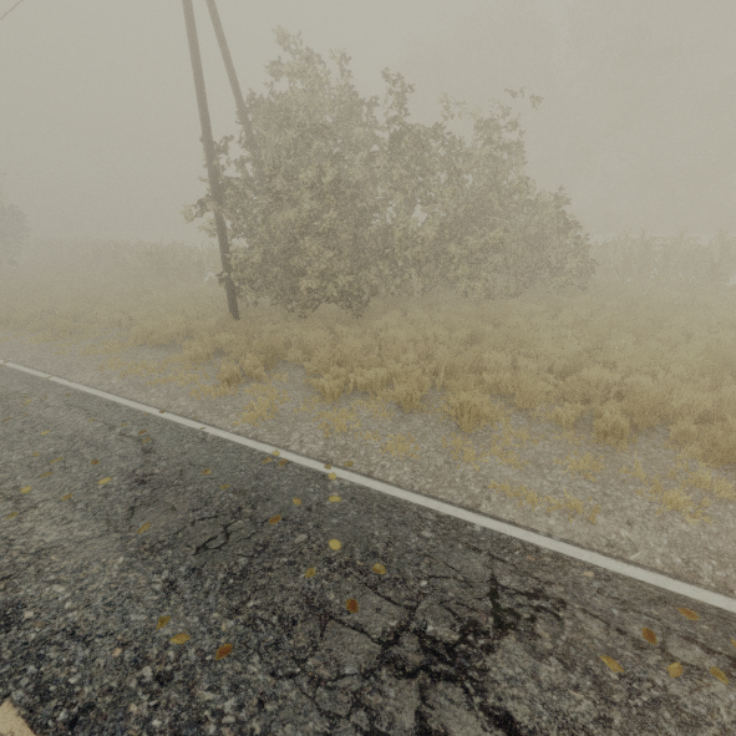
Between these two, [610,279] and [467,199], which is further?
[610,279]

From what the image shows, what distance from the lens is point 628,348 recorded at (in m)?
8.96

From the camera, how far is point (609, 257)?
16306 mm

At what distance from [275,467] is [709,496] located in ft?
18.2

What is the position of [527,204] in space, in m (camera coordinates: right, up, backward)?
(4.99, 5.11, -12.72)

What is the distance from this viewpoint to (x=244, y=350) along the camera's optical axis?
32.2 feet

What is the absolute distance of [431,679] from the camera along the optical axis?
2.99 meters

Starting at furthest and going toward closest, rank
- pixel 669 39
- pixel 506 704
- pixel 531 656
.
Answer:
1. pixel 669 39
2. pixel 531 656
3. pixel 506 704

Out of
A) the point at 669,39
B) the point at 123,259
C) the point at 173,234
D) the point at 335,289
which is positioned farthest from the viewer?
the point at 173,234

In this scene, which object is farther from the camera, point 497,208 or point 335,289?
point 497,208

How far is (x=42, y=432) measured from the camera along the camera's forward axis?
6662mm

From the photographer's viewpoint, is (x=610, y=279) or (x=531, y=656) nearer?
(x=531, y=656)

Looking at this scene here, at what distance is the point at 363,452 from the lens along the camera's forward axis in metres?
6.12

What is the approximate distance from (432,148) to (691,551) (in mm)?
10998

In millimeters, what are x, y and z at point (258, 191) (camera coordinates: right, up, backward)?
(-3401, 5461, -12367)

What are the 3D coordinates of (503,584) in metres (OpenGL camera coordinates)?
(1.28, -2.04, -3.74)

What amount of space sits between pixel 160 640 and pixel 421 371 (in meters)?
6.56

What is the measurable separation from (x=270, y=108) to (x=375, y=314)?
6.54m

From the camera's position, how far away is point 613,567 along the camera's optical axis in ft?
12.8

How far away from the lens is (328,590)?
146 inches

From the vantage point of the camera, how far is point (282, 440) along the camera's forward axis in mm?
6479

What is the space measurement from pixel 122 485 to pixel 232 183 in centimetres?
907
